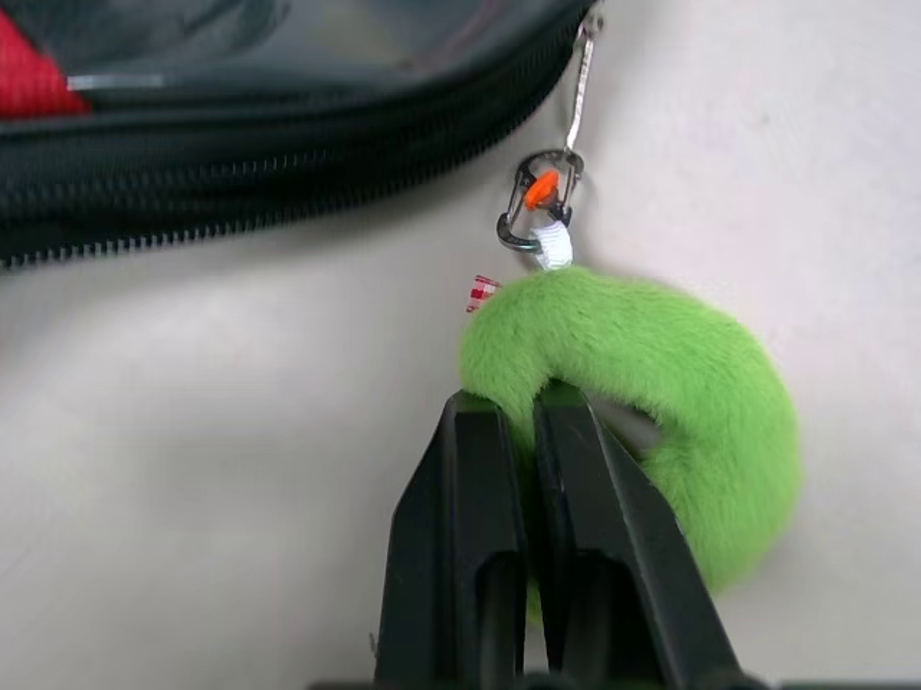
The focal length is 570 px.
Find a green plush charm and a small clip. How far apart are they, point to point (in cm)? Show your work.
Green plush charm: at (675, 417), depth ~ 8.8 cm
Small clip: at (538, 201), depth ~ 11.0 cm
Gap across the image ~ 4.3 cm
Depth gap = 11.0 - 8.8 = 2.2 cm
Distance = sqrt(gap across the image**2 + depth gap**2) = sqrt(4.3**2 + 2.2**2) = 4.8 cm
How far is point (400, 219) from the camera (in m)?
0.115
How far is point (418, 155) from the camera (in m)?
0.105
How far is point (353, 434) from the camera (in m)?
0.110
